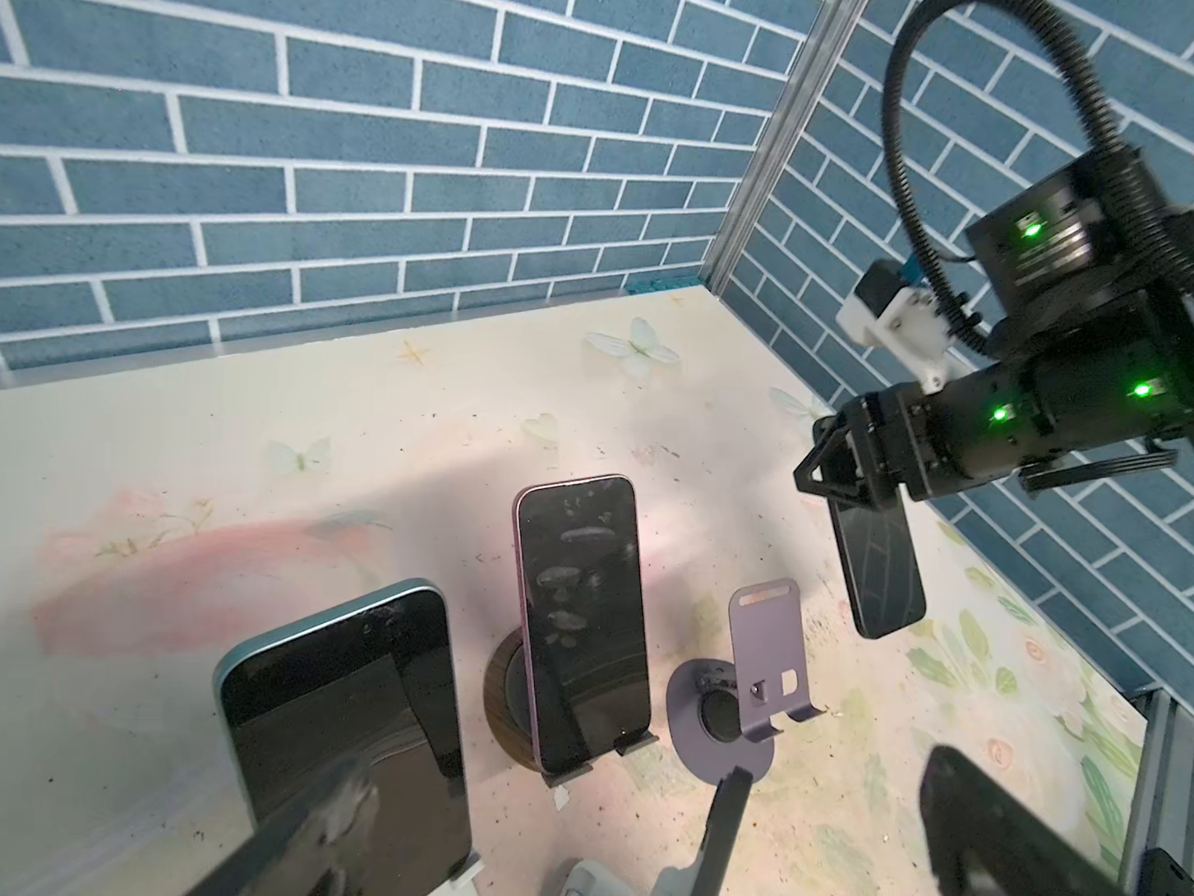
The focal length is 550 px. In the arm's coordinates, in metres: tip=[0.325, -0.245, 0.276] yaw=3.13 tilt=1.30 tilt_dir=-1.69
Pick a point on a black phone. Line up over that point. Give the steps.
Black phone: pixel (878, 571)
Going straight down, the gripper lands: below the picture
Error right in the picture ≈ 0.233 m
Error up in the picture ≈ 0.185 m
Picture right, in the arm's axes = (cos(yaw), sin(yaw)) = (cos(3.13), sin(3.13)) = (-1.000, 0.012)
Picture up, in the arm's axes = (-sin(yaw), cos(yaw)) = (-0.012, -1.000)
Move = error right × picture right + error up × picture up = 0.233 × (-1.000, 0.012) + 0.185 × (-0.012, -1.000) = (-0.235, -0.182) m
New position = tip + move = (0.325, -0.245) + (-0.235, -0.182) = (0.090, -0.427) m
Length of the move = √((-0.235)² + (-0.182)²) = 0.297 m
Lined up already (within 0.02 m)? 0.297 ≥ 0.02, so no
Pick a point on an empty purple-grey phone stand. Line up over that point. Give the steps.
Empty purple-grey phone stand: pixel (764, 667)
Going straight down, the gripper lands: below the picture
Error right in the picture ≈ 0.151 m
Error up in the picture ≈ 0.123 m
Picture right, in the arm's axes = (cos(yaw), sin(yaw)) = (cos(3.13), sin(3.13)) = (-1.000, 0.012)
Picture up, in the arm's axes = (-sin(yaw), cos(yaw)) = (-0.012, -1.000)
Move = error right × picture right + error up × picture up = 0.151 × (-1.000, 0.012) + 0.123 × (-0.012, -1.000) = (-0.152, -0.121) m
New position = tip + move = (0.325, -0.245) + (-0.152, -0.121) = (0.173, -0.366) m
Length of the move = √((-0.152)² + (-0.121)²) = 0.194 m
Lined up already (within 0.02 m)? 0.194 ≥ 0.02, so no
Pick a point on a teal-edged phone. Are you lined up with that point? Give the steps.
Teal-edged phone: pixel (343, 724)
Going straight down, the gripper lands: below the picture
Error right in the picture ≈ -0.063 m
Error up in the picture ≈ 0.042 m
Picture right, in the arm's axes = (cos(yaw), sin(yaw)) = (cos(3.13), sin(3.13)) = (-1.000, 0.012)
Picture up, in the arm's axes = (-sin(yaw), cos(yaw)) = (-0.012, -1.000)
Move = error right × picture right + error up × picture up = -0.063 × (-1.000, 0.012) + 0.042 × (-0.012, -1.000) = (0.062, -0.043) m
New position = tip + move = (0.325, -0.245) + (0.062, -0.043) = (0.387, -0.288) m
Length of the move = √(0.062² + (-0.043)²) = 0.075 m
Lined up (within 0.02 m)? 0.075 ≥ 0.02, so no
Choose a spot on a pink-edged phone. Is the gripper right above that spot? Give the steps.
Pink-edged phone: pixel (586, 625)
Going straight down, the gripper lands: below the picture
Error right in the picture ≈ 0.032 m
Error up in the picture ≈ 0.118 m
Picture right, in the arm's axes = (cos(yaw), sin(yaw)) = (cos(3.13), sin(3.13)) = (-1.000, 0.012)
Picture up, in the arm's axes = (-sin(yaw), cos(yaw)) = (-0.012, -1.000)
Move = error right × picture right + error up × picture up = 0.032 × (-1.000, 0.012) + 0.118 × (-0.012, -1.000) = (-0.033, -0.118) m
New position = tip + move = (0.325, -0.245) + (-0.033, -0.118) = (0.292, -0.363) m
Length of the move = √((-0.033)² + (-0.118)²) = 0.123 m
Lined up (within 0.02 m)? 0.123 ≥ 0.02, so no
